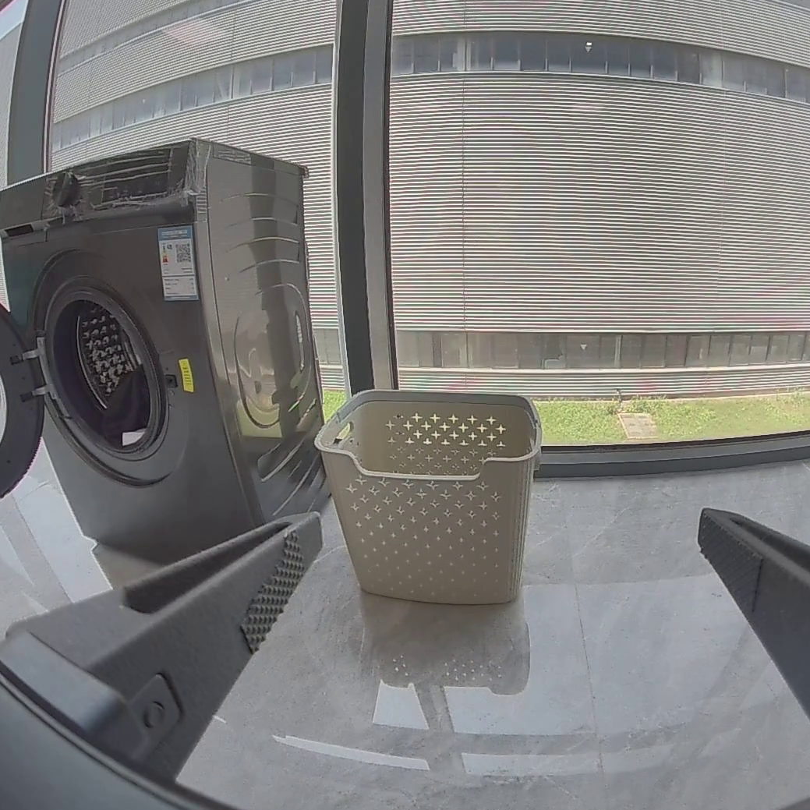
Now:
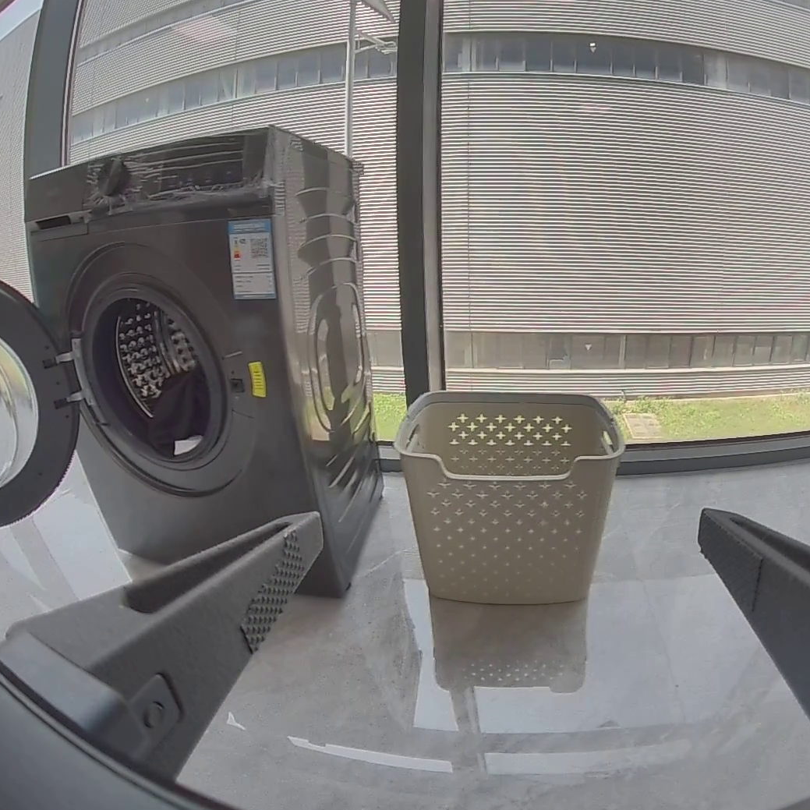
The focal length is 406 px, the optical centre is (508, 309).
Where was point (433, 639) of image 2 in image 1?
[363, 633]
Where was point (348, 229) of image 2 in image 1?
[292, 233]
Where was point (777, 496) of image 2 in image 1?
[735, 502]
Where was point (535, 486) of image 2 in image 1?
[448, 486]
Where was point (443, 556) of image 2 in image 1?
[369, 551]
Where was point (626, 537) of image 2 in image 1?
[568, 540]
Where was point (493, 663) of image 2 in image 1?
[414, 659]
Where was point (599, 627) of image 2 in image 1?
[524, 630]
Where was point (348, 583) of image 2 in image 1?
hidden
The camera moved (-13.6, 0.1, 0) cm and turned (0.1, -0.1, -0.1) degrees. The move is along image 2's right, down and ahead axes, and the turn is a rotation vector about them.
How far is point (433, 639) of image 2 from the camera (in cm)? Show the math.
Same point in image 1: (363, 633)
Lens distortion: too large to triangulate
Depth by eye ≈ 58.9 cm
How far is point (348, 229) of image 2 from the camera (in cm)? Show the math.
Same point in image 1: (292, 233)
Lens distortion: too large to triangulate
Depth by eye ≈ 79.0 cm
